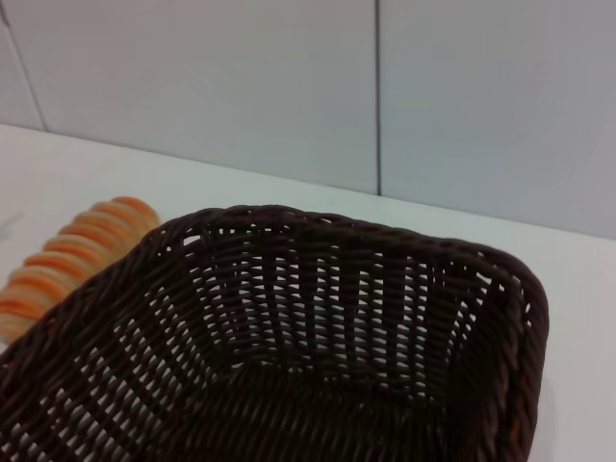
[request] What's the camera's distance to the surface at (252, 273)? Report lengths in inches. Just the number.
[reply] 13.1
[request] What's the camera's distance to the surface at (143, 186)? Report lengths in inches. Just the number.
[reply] 21.7
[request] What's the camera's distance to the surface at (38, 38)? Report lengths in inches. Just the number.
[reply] 22.3
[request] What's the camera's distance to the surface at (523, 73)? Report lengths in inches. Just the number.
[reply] 15.0
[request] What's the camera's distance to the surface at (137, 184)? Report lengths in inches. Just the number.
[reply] 21.9
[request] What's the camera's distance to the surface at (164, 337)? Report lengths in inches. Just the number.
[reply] 12.8
